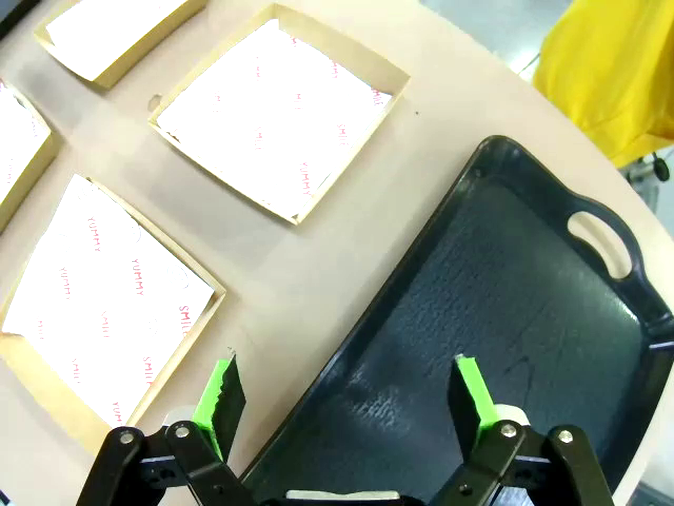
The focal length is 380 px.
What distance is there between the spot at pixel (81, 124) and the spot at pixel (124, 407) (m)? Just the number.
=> 0.224
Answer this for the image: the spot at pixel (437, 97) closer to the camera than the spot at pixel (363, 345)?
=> No.
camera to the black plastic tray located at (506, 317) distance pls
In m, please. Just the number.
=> 0.262
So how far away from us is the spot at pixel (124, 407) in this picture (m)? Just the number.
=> 0.222
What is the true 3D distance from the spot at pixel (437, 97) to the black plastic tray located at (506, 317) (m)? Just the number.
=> 0.187
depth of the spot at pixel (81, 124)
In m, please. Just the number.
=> 0.250
